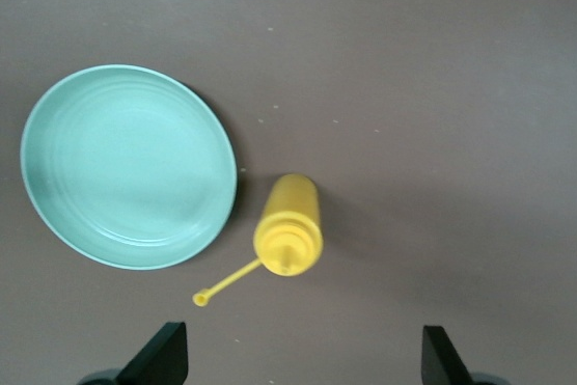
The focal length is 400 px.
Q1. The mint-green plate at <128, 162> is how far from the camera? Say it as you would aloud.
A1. forty centimetres

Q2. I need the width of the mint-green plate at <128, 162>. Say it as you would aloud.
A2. twenty centimetres

